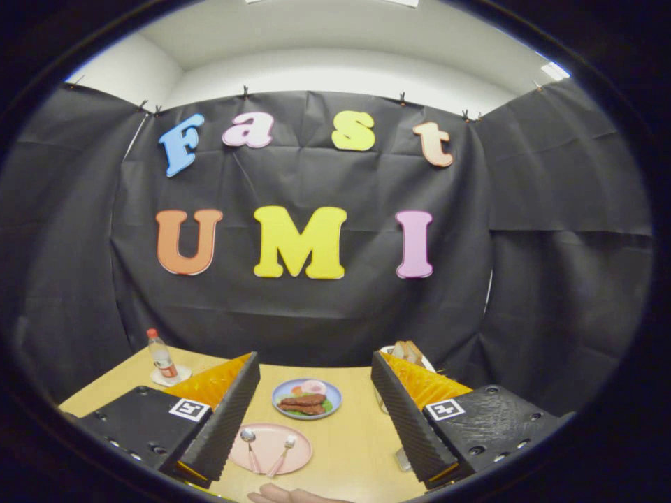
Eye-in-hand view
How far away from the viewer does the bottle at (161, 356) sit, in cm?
approx. 43.4 centimetres
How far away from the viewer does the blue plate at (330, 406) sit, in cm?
approx. 48.6 centimetres
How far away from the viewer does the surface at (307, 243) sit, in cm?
approx. 87.2 centimetres
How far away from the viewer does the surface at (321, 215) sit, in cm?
approx. 87.5 centimetres
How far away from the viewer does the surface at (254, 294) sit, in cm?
approx. 84.4 centimetres
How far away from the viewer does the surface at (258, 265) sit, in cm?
approx. 84.8 centimetres
